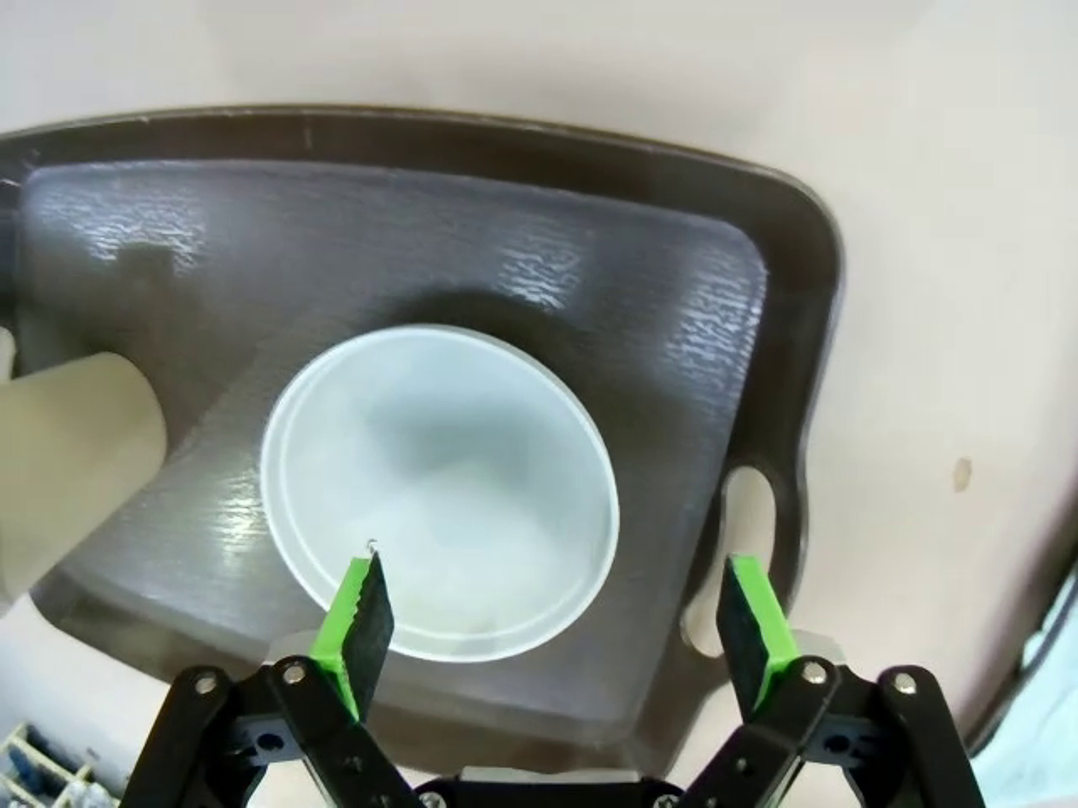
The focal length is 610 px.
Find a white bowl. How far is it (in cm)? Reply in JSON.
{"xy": [440, 489], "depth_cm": 23.1}
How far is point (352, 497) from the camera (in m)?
0.223
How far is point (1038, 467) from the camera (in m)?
0.217
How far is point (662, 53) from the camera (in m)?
0.184
